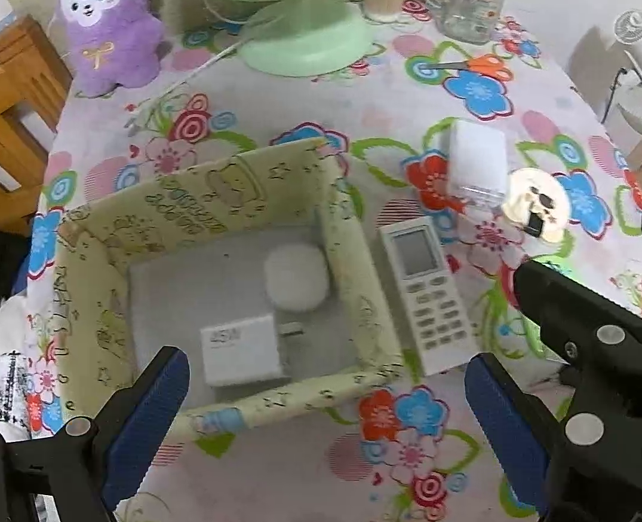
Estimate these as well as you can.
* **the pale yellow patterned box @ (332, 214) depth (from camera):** 9 in
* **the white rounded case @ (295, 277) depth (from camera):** 10 in
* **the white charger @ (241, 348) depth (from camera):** 9 in
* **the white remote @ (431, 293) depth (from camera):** 10 in
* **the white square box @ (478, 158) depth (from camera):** 12 in
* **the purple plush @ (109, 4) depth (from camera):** 12 in
